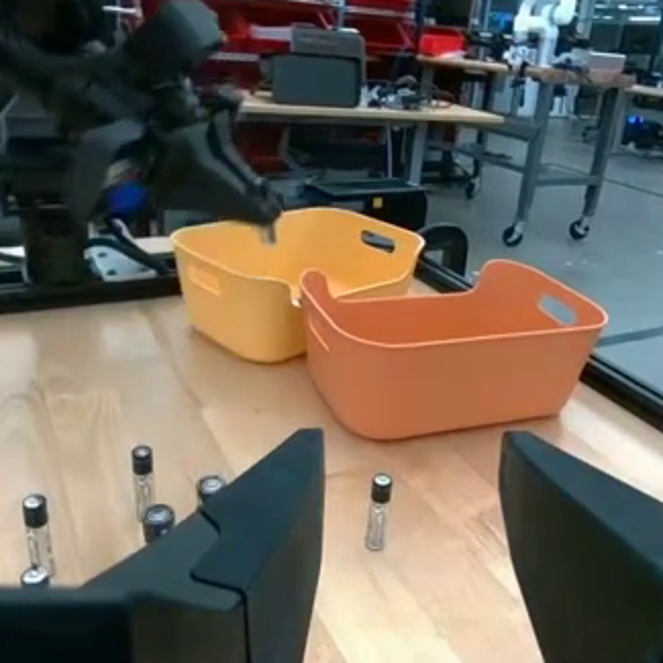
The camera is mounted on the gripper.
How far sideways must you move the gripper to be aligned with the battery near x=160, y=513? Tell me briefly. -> About 9.6 cm to the left.
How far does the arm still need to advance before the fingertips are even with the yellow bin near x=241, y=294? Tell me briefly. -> The yellow bin near x=241, y=294 is 37.5 cm ahead.
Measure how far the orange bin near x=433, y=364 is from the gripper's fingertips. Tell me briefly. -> I'd put it at 31.3 cm.
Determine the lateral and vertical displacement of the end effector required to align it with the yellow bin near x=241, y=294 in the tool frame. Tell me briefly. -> Move 9.4 cm to the left and 8.8 cm down.
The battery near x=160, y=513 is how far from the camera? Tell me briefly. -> About 29.2 cm.
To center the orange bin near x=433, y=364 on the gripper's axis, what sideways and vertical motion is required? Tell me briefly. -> Go 3.9 cm to the right and 10.8 cm down.
